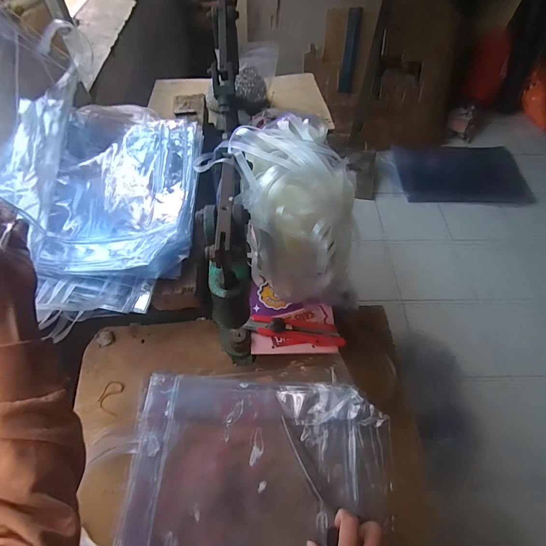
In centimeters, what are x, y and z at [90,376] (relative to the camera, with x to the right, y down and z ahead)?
(-26.2, 14.8, 47.3)

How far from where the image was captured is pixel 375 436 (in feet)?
1.473

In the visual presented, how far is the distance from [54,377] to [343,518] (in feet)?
1.130

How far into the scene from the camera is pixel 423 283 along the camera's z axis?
146.9 centimetres

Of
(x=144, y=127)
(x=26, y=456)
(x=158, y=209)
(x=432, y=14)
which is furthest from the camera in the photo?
(x=432, y=14)

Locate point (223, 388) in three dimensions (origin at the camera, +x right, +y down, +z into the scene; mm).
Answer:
(-69, 164, 468)

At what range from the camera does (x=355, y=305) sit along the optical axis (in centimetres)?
51.7

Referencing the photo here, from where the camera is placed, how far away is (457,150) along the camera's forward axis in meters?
1.818

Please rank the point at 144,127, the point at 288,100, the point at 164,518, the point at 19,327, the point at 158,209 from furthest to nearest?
the point at 288,100 → the point at 144,127 → the point at 158,209 → the point at 164,518 → the point at 19,327

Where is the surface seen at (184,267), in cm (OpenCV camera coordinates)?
(-12.8, -0.8, 47.8)

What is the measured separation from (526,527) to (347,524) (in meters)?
1.033

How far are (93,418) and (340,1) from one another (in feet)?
5.781

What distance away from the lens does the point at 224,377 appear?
47.8cm

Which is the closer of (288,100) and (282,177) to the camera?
(282,177)

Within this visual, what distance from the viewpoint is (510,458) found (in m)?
1.076

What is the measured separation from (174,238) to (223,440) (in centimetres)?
28.0

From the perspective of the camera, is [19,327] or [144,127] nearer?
[19,327]

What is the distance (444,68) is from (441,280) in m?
1.064

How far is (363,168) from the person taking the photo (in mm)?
1677

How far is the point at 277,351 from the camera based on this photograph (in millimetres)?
471

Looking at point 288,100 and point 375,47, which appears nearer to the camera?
point 288,100

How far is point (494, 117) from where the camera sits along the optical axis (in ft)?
7.037

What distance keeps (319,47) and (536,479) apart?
1849mm
